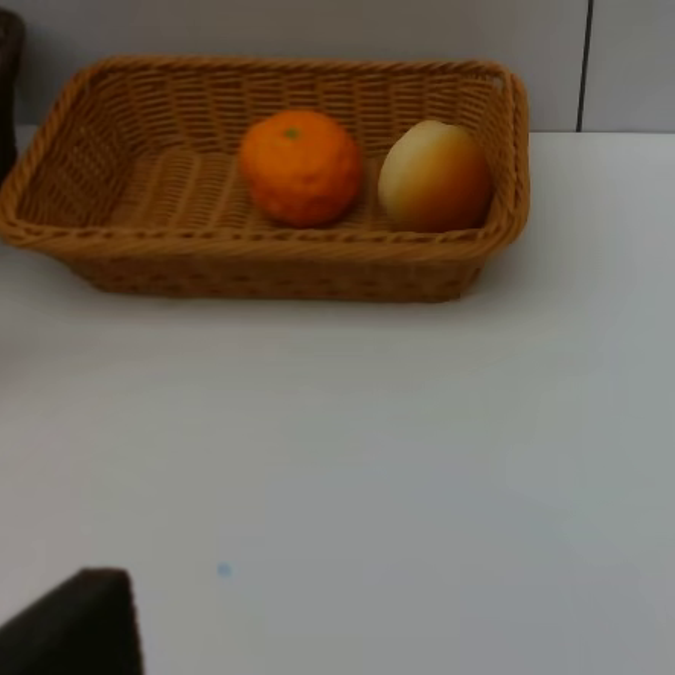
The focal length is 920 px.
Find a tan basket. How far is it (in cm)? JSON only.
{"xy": [127, 189], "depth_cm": 62.7}
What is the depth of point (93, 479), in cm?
46.9
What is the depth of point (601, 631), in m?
0.41
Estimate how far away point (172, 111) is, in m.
0.64
